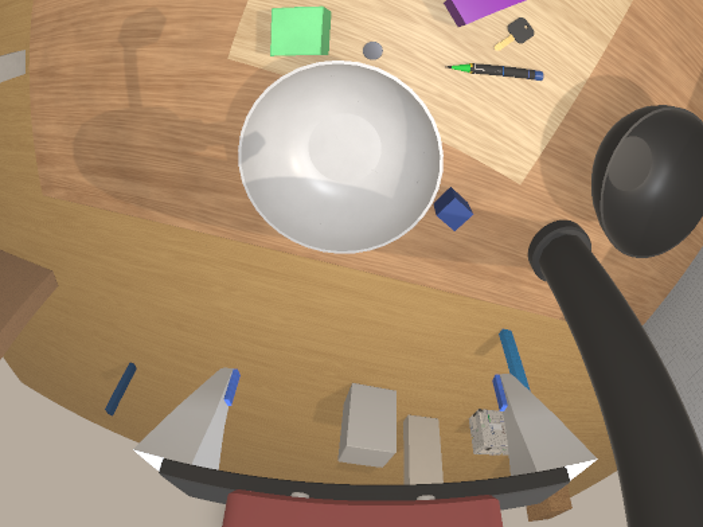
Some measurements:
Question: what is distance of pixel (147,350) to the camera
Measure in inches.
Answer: About 82.7 inches from the camera.

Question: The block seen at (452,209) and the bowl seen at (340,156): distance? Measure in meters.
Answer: Close to 0.134 meters.

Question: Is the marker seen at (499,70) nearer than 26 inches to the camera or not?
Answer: yes

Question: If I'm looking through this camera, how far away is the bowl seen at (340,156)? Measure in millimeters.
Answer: Close to 361 millimeters.

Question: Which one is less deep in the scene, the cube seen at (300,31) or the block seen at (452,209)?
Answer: I'd say the cube.

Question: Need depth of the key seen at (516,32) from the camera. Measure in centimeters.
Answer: About 25.9 centimeters.

